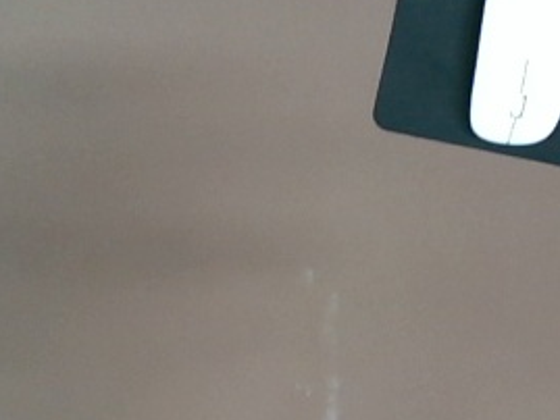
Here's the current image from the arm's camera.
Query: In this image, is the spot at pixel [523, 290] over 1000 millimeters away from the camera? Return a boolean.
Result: False
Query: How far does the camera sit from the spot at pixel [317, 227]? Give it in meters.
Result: The depth is 0.54 meters.
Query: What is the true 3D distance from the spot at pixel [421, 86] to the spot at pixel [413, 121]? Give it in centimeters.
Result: Just about 2 centimeters.
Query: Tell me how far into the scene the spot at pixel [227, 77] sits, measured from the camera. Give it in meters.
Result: Looks like 0.51 meters.
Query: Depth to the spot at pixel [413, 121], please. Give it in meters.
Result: 0.51 meters, roughly.
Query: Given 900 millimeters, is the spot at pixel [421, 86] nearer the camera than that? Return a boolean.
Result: True
